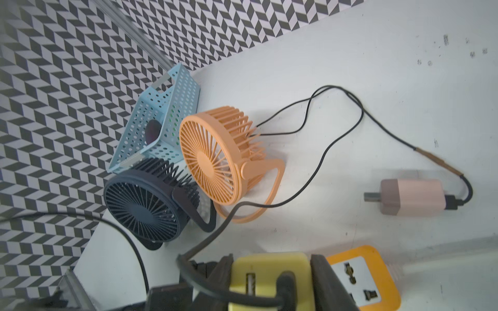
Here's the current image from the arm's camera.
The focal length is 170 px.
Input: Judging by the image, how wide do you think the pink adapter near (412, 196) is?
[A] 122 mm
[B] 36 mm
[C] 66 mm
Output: B
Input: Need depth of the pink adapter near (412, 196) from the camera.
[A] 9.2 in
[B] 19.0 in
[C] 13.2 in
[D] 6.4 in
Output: D
